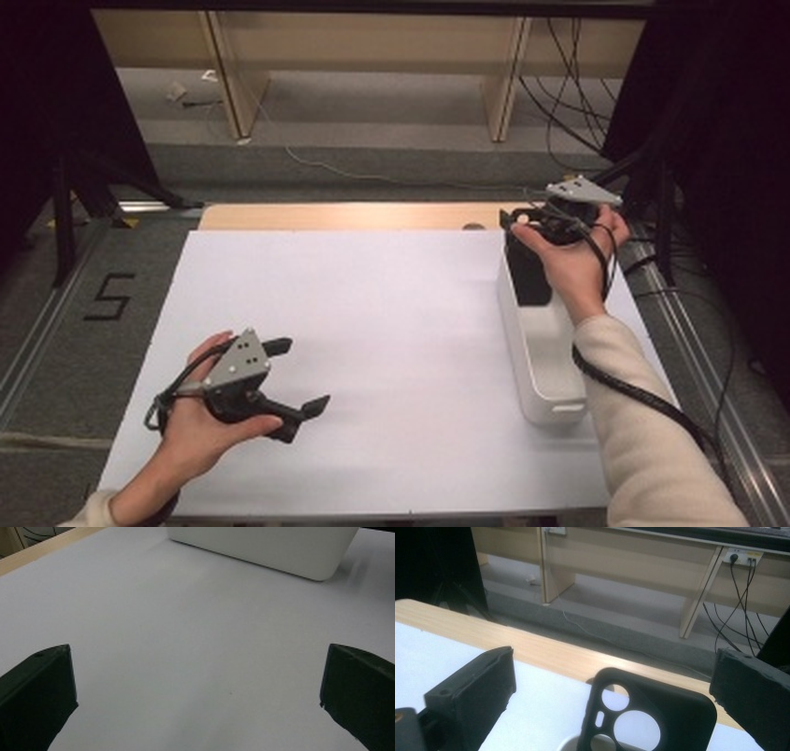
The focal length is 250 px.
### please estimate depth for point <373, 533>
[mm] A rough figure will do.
493 millimetres.

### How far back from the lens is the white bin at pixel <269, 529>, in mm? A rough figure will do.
336 millimetres.

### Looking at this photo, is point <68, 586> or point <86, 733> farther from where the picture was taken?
Point <68, 586>.

